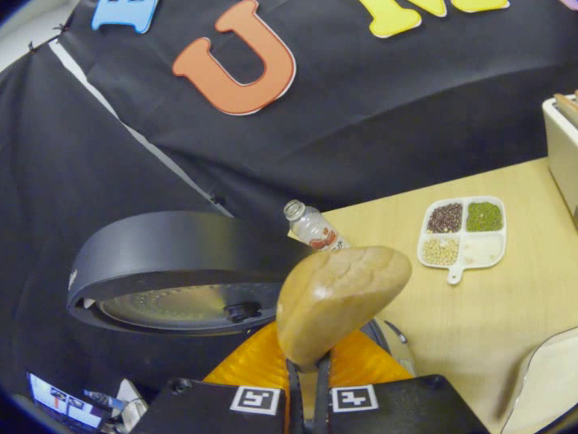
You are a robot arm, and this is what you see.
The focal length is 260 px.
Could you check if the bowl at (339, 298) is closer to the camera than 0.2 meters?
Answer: yes
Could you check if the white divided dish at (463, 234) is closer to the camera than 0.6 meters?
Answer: yes
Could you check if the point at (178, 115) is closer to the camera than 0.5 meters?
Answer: no
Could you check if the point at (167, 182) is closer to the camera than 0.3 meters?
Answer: no
